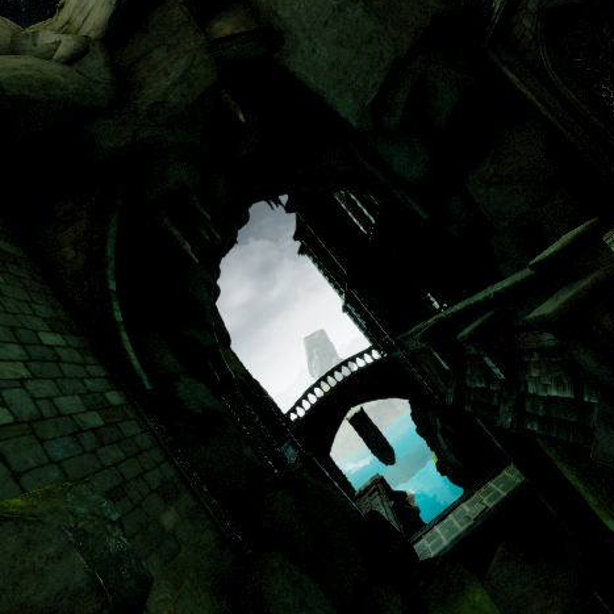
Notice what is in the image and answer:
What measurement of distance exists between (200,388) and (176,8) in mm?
11198

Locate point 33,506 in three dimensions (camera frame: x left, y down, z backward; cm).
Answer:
(260, 191, -405)

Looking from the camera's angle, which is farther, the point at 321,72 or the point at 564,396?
the point at 321,72

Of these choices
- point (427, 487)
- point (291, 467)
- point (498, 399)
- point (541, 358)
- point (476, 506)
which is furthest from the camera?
point (427, 487)

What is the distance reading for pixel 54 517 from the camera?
13.1ft

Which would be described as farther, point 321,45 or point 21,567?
point 321,45

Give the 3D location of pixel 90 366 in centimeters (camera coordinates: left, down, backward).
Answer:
(534, 147, -1051)

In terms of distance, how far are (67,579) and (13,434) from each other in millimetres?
4114

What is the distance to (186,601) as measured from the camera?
25.1 ft

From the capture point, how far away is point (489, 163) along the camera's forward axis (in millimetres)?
11843

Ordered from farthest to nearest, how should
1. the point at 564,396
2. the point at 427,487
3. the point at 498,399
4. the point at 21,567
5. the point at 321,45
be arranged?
the point at 427,487, the point at 321,45, the point at 498,399, the point at 564,396, the point at 21,567

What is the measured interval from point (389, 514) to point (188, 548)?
1803 centimetres

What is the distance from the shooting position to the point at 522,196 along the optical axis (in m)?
11.4

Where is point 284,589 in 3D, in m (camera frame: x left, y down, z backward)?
(0.46, 6.11, -9.05)

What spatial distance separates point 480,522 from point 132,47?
67.9ft

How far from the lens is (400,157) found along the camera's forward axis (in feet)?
44.5

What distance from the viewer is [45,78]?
1066 cm

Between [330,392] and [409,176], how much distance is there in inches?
776

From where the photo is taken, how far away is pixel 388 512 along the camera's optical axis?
2433 cm

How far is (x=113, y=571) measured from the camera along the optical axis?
3981 mm

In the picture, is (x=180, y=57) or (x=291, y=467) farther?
(x=291, y=467)

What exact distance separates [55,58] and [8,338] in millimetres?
7897

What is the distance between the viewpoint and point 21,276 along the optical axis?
10604 mm
